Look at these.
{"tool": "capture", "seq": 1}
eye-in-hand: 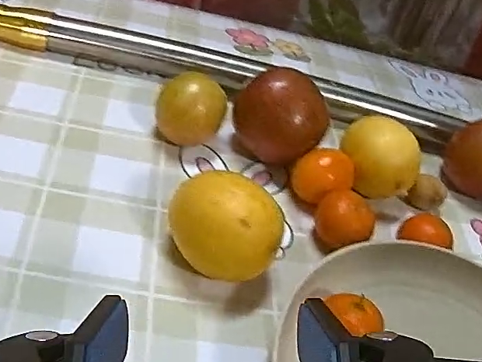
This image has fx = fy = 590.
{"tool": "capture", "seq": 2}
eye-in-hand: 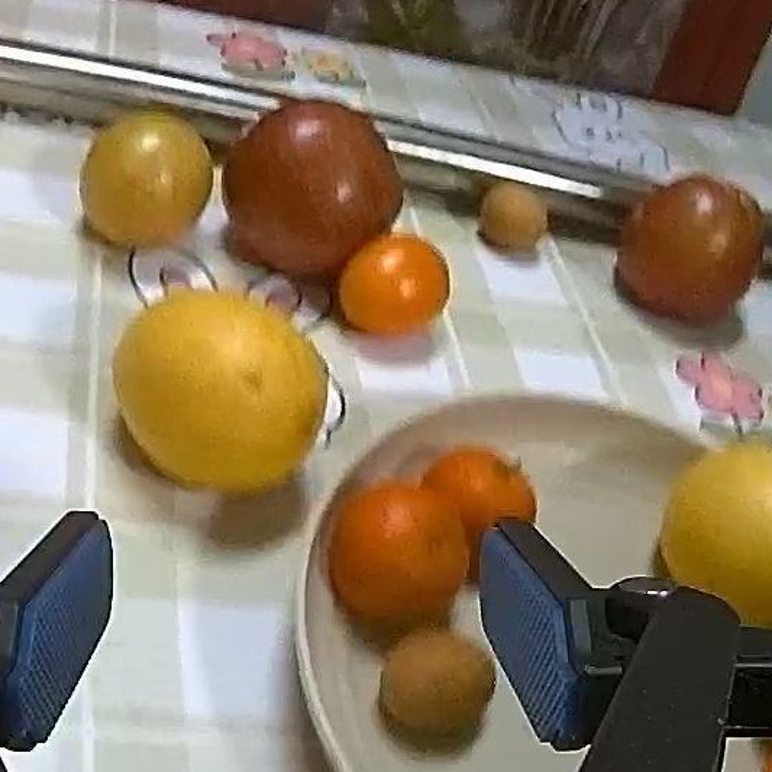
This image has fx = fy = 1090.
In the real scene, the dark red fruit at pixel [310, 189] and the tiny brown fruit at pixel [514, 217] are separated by 108 millimeters, point to point.
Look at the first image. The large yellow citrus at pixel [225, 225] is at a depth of 261 millimeters.
